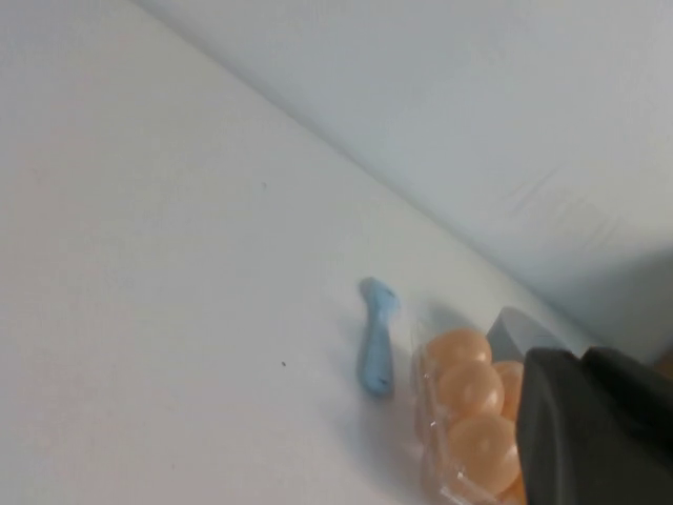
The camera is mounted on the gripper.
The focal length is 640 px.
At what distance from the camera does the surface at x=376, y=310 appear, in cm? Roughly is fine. 50 centimeters
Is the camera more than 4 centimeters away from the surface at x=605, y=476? yes
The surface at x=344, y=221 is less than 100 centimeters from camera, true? yes
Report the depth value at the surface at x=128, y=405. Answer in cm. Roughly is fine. 28 centimeters
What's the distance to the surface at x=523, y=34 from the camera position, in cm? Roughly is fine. 72 centimeters
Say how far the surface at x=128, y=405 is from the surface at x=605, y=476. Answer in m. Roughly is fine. 0.25 meters
